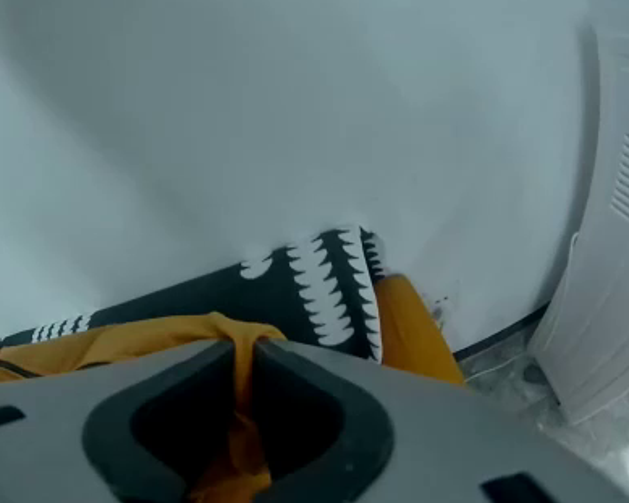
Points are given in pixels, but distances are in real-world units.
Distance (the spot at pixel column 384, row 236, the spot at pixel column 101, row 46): 41.5 cm
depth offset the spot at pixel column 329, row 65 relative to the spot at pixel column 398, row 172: -8.7 cm
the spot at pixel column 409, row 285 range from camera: 37.7 cm
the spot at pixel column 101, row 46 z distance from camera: 12.9 cm
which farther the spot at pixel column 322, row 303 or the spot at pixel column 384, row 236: the spot at pixel column 384, row 236
